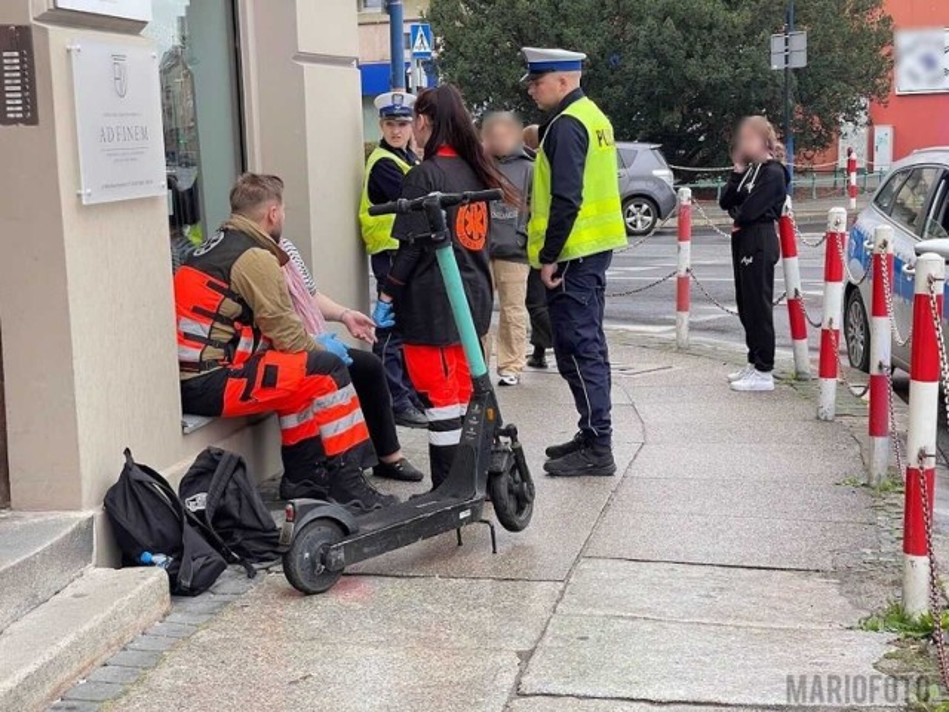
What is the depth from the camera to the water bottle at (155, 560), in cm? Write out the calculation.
Edge pixels: (138, 557), (172, 561)
True span across the view ≈ 12.4 cm
Span in the image = √((172 - 138)² + (561 - 557)²) = 34 px
Focal length ≈ 1440 px
Distance = focal length × true span / span in the image = 1440 × 12.4 / 34 = 525.2 cm
